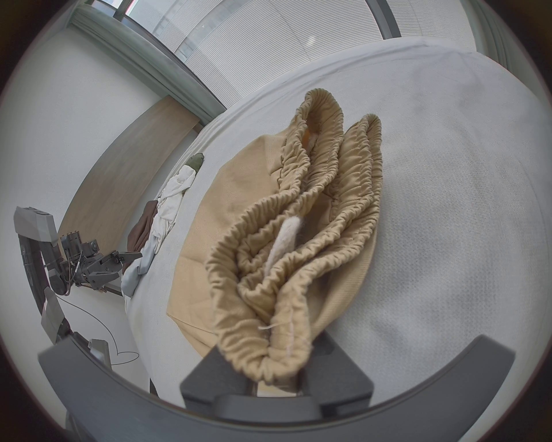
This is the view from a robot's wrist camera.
### Please tell me the depth of the spot at pixel x=407, y=238 as seen from the camera. Answer in a sentence.
The distance from the camera to the spot at pixel x=407, y=238 is 7.4 cm.

### Depth to the spot at pixel x=185, y=174, please. Answer in a sentence.
The spot at pixel x=185, y=174 lies at roughly 41.7 cm from the camera.

### Estimate how far from the lens the spot at pixel x=193, y=123 is. Answer in a sentence.
The z-distance from the camera to the spot at pixel x=193, y=123 is 106.1 cm.

### Work out how far the spot at pixel x=388, y=142 is from the camera's viewpoint. Answer in a sentence.
The spot at pixel x=388, y=142 is at a depth of 10.9 cm.

### depth of the spot at pixel x=174, y=324
Answer in a sentence.
In this image, the depth of the spot at pixel x=174, y=324 is roughly 17.0 cm.

### Report the depth value at the spot at pixel x=396, y=188. Tell me briefly.
The spot at pixel x=396, y=188 sits 9.1 cm from the camera.

### What depth does the camera see the spot at pixel x=228, y=150 at? Answer in a sentence.
The camera's distance to the spot at pixel x=228, y=150 comes out to 35.0 cm.

